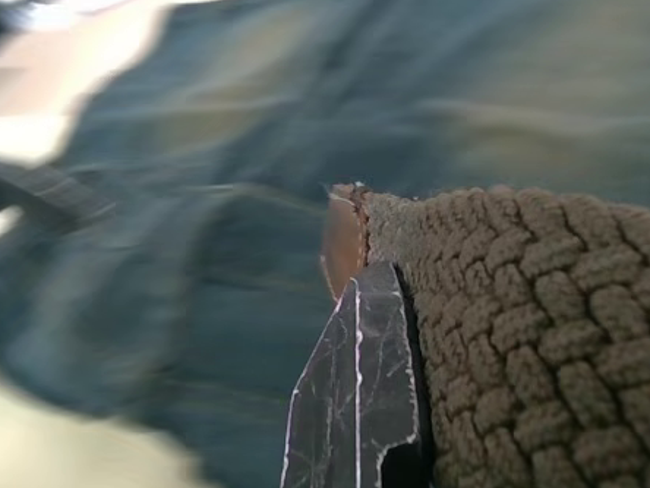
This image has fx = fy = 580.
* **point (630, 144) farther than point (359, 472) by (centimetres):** 15.7
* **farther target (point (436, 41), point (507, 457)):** point (436, 41)
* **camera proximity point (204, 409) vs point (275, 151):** point (204, 409)
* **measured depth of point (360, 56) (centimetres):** 34.4
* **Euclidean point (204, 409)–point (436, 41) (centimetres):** 22.6
